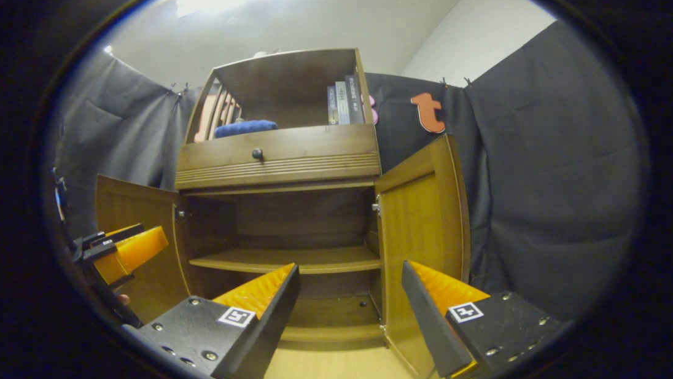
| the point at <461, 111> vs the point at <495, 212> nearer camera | The point at <495, 212> |
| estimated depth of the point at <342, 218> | 76.9 cm |
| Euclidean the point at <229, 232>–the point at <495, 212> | 124.6 cm |
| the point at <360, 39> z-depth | 142.6 cm |
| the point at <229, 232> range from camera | 68.8 cm |
